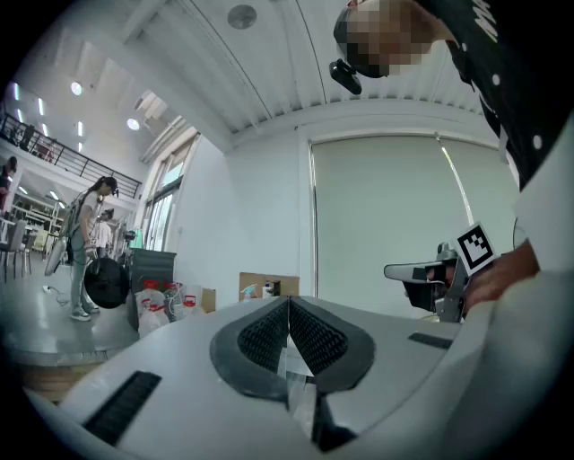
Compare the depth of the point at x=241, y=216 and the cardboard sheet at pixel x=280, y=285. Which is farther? The farther one is the point at x=241, y=216.
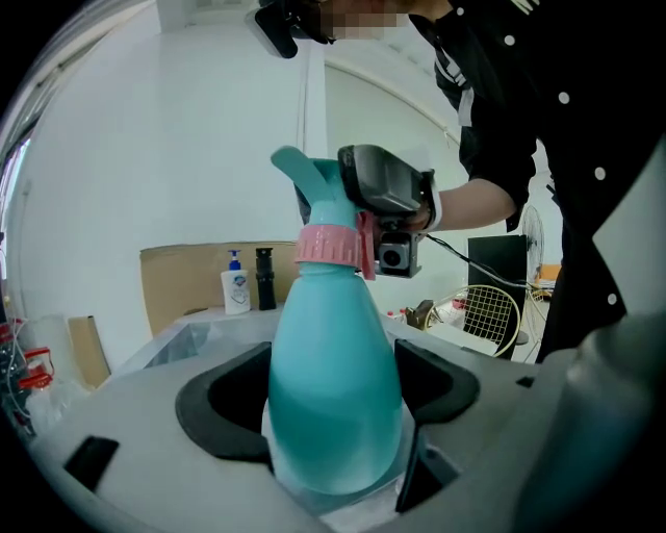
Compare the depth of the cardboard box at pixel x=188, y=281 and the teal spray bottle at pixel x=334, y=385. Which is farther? The farther one is the cardboard box.
